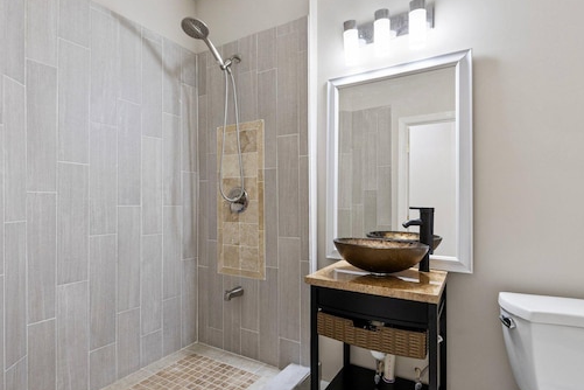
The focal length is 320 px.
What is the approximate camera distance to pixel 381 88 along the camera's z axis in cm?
168

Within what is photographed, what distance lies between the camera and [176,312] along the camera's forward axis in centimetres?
218

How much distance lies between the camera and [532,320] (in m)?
1.12

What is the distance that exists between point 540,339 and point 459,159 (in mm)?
763

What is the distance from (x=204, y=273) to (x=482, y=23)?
2.17 metres

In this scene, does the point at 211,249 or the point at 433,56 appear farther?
the point at 211,249

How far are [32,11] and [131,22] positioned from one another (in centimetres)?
53

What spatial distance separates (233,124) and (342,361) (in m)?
1.62

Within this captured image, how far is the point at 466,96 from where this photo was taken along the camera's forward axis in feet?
4.74

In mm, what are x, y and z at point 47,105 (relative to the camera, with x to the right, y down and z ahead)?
(-1176, -427, 1574)

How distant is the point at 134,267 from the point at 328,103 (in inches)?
59.2

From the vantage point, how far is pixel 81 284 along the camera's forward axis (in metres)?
1.69

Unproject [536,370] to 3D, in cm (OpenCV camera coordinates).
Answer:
(89, 64, 113)

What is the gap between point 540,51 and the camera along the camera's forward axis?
1.33 metres

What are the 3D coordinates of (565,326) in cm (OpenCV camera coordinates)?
(95, 46, 108)

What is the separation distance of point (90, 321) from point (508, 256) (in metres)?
2.09

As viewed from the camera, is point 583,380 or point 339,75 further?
point 339,75

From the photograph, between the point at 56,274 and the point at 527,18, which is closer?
the point at 527,18

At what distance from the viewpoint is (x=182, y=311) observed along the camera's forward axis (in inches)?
87.3

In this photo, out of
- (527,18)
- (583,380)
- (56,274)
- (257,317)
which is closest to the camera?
(583,380)

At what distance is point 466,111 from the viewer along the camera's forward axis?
4.73ft

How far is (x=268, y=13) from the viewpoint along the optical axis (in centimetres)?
208

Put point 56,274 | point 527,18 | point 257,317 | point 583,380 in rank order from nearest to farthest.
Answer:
point 583,380 < point 527,18 < point 56,274 < point 257,317
